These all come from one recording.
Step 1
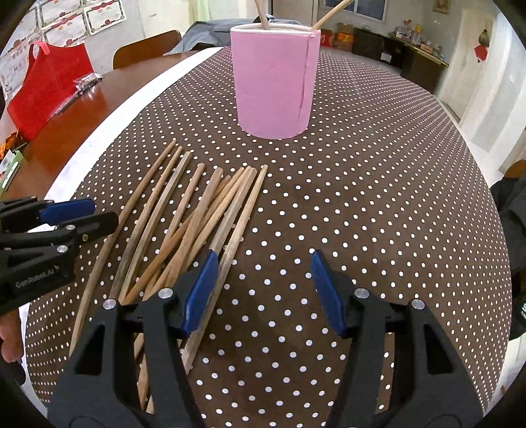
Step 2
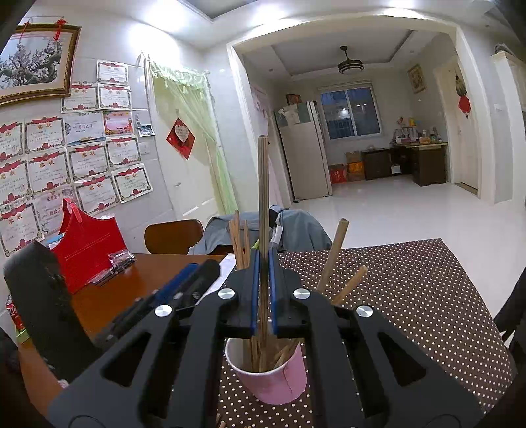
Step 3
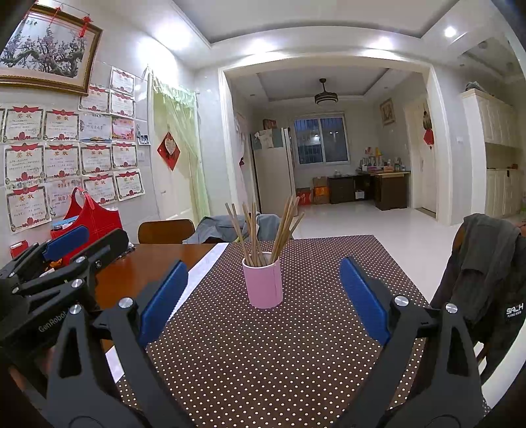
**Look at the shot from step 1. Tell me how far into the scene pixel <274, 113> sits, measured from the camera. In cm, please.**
17.9 cm

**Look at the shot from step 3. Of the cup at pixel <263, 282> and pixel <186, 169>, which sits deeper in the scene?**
pixel <186, 169>

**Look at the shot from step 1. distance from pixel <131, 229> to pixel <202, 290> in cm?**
10.6 cm

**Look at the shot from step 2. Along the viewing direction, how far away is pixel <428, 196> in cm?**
228.6 cm

